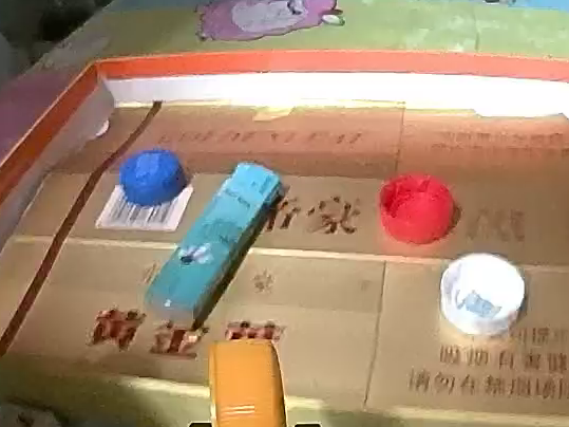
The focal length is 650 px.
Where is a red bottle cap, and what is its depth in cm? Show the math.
Location: (415, 205)
Endpoints: (379, 209), (454, 209)
Apparent size = 454 - 379 = 75 px
Physical size ≈ 3.1 cm
Depth = focal length · physical size / apparent size = 650 · 3.1 / 75 = 26.9 cm
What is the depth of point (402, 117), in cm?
33.9
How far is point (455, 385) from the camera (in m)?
0.213
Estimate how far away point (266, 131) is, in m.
0.343
